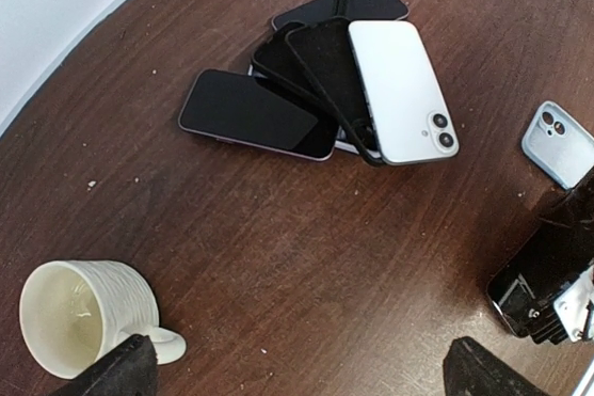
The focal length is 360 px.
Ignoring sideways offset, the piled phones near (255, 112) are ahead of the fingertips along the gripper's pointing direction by 25 cm.
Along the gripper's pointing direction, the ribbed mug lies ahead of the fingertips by 14 cm.
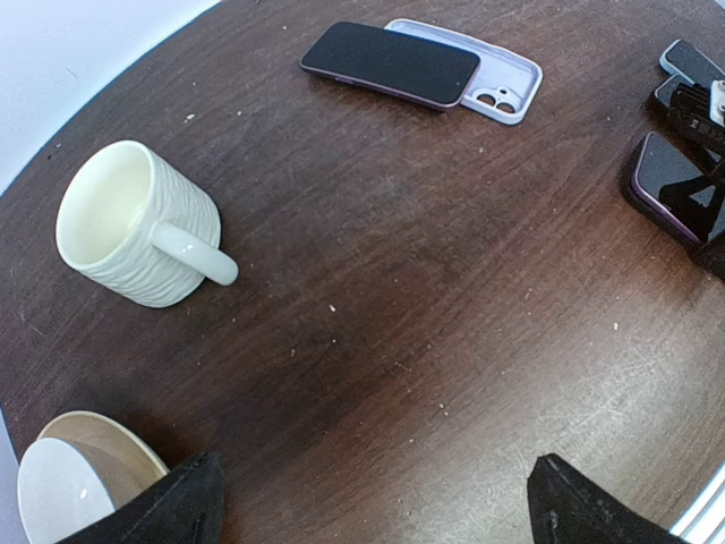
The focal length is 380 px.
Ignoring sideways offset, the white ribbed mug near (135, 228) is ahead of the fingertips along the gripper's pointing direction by 12 cm.
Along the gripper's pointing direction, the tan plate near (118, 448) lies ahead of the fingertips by 8 cm.
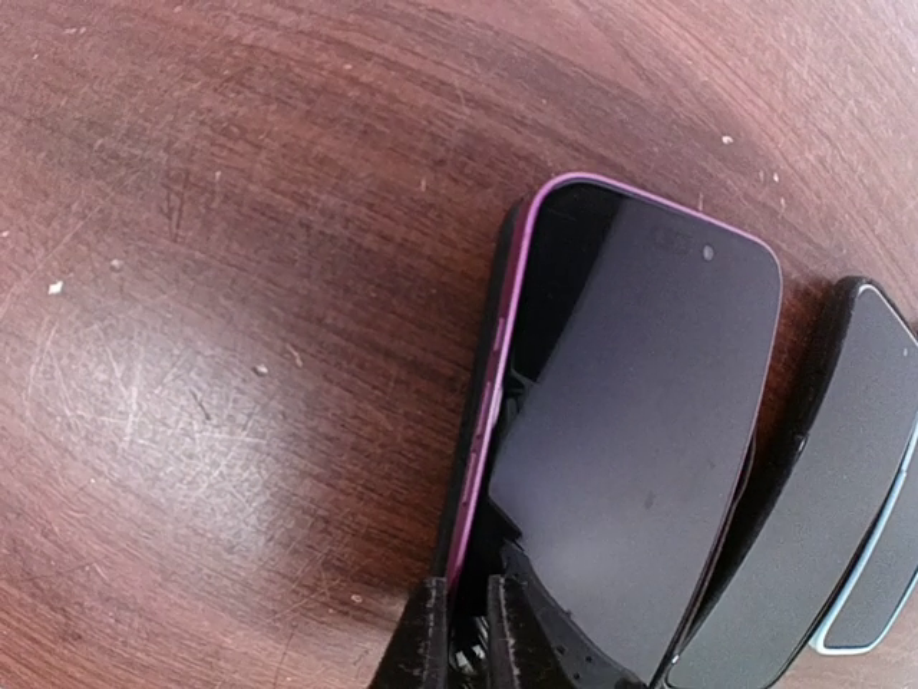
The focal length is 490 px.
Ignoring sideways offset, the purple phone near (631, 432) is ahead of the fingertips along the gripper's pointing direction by 2 cm.
